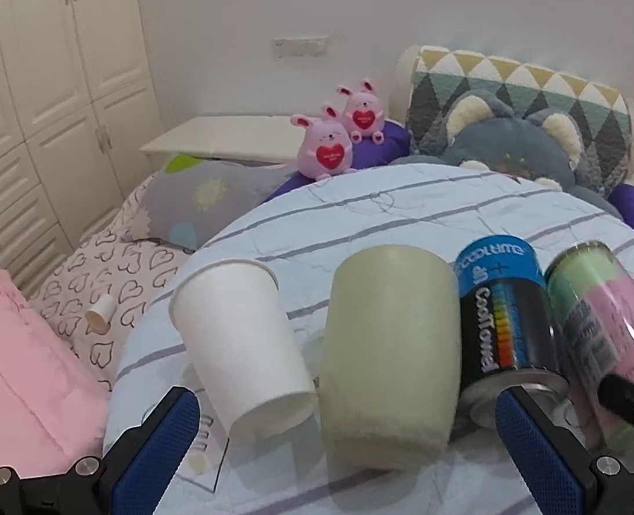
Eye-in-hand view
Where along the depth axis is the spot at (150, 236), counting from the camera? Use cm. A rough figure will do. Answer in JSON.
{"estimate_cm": 111}

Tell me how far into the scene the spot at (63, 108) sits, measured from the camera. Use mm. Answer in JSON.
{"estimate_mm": 1246}

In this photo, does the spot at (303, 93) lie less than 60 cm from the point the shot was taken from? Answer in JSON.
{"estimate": false}

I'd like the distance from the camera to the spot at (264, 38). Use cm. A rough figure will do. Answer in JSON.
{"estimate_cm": 125}

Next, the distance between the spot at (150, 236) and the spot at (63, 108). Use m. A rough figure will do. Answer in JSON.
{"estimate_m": 0.90}

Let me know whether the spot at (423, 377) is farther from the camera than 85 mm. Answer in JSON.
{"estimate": true}

